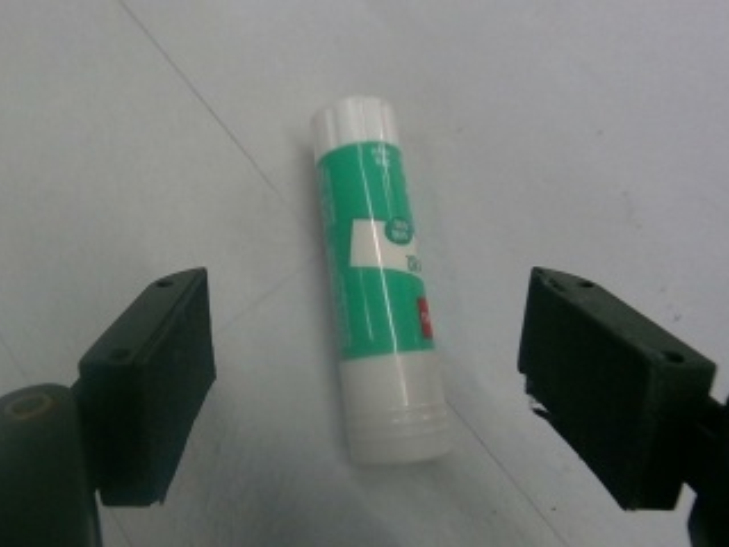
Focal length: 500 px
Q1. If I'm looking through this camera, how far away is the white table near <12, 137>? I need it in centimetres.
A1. 14.9

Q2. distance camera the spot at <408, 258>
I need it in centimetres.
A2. 12.8

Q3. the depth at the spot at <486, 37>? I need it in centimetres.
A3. 17.3

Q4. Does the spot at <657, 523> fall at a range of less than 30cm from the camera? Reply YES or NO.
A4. YES

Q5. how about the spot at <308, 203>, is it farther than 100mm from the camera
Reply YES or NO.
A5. YES

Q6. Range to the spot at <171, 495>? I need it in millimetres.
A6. 131

